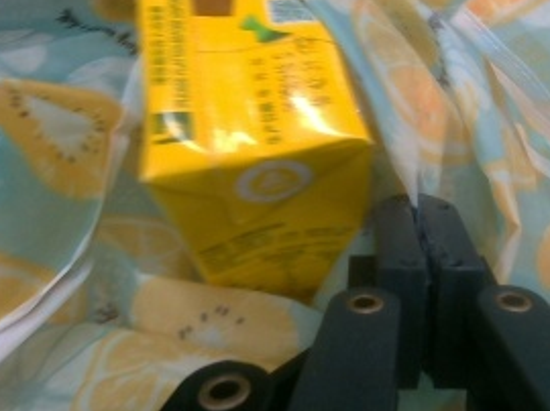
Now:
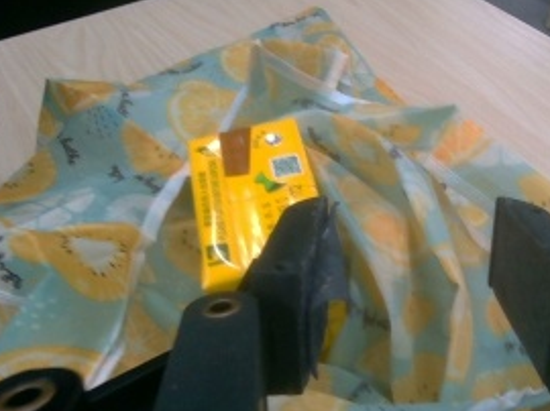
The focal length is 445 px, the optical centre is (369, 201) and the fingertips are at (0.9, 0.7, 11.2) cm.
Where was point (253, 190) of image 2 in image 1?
[238, 39]
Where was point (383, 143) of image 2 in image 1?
[419, 8]
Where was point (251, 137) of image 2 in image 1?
out of view
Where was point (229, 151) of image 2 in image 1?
out of view
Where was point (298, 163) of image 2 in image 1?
[308, 8]
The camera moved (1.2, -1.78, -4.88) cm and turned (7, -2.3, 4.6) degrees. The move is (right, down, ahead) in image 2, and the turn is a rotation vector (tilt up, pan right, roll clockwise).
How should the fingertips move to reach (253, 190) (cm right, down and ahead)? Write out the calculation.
In image 1: (238, 39)
Lens distortion: small
Corrected for the turn = (238, 39) rotated by (-7, 2.3, -4.6) degrees = (251, 109)
Shift in y = 109 - 190 = -81 px
Pixels from centre = 109 - 201 = -92 px
Depth = (focal length * move down - pixels from centre * move ahead) / shift = (445 * (-1.78) - (-92) * (-4.88)) / (-81) = (-792.1 - 448.96) / (-81) = -1241.06 / (-81) = 15.3 cm
Right of the camera = (x - centre x) * depth / focal length = (253 - 369) * 15.3 / 445 = -4.0 cm
Down from the camera = (y - centre y) * depth / focal length = (190 - 201) * 15.3 / 445 = -0.4 cm
Offset = (right, down, depth) - fingertips = (-4.0, -0.4, 15.3) - (0.9, 0.7, 11.2) = (-4.9, -1.1, 4.1) cm
Between the fingers? no
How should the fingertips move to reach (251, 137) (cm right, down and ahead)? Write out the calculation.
In image 1: out of view, so can't triangulate
Depth by eye ≈ 16.6 cm
Right of the camera = (x - centre x) * depth / focal length = (251 - 369) * 16.6 / 445 = -4.4 cm
Down from the camera = (y - centre y) * depth / focal length = (137 - 201) * 16.6 / 445 = -2.4 cm
Offset = (right, down, depth) - fingertips = (-4.4, -2.4, 16.6) - (0.9, 0.7, 11.2) = (-5.3, -3.1, 5.4) cm
Between the fingers? no
